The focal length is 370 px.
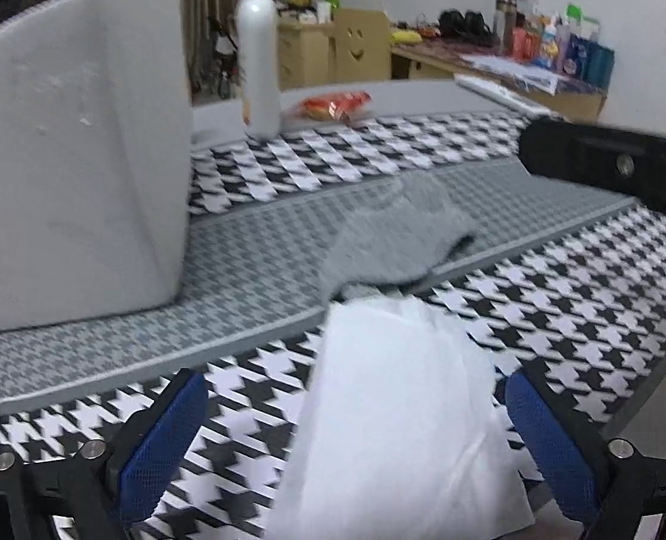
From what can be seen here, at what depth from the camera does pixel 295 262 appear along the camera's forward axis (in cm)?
21.5

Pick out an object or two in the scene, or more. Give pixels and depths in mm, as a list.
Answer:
- white folded tissue (401, 446): 121 mm

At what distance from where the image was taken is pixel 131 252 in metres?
0.16

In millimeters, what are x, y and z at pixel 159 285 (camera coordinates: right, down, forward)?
(-90, 8, 177)

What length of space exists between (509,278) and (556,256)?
0.168 ft

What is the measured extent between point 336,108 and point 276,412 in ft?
1.08

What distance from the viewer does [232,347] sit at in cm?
17.0

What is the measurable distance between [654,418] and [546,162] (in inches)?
6.04

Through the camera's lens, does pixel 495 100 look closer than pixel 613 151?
No

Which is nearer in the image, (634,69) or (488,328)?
(488,328)

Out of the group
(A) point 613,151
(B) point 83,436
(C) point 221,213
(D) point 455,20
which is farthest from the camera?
(D) point 455,20

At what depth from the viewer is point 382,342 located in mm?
146

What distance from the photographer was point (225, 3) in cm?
279.2

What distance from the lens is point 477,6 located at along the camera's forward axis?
1170 millimetres

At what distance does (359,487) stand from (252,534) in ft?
0.14

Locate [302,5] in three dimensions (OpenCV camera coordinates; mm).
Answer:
(-276, -2079, 2354)

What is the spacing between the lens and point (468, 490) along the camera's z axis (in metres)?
0.11

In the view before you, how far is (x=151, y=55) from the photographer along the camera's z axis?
0.497 ft
